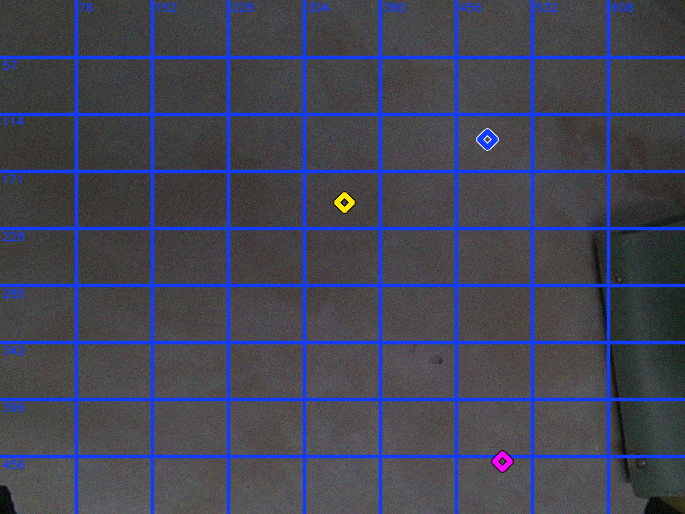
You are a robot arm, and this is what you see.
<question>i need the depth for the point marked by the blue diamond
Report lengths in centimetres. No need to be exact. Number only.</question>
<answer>23</answer>
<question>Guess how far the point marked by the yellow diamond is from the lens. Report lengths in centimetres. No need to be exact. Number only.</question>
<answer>21</answer>
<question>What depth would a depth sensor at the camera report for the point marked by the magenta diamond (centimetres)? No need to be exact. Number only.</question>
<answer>23</answer>
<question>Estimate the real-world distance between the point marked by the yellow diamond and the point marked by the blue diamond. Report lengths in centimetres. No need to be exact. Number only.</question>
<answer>6</answer>
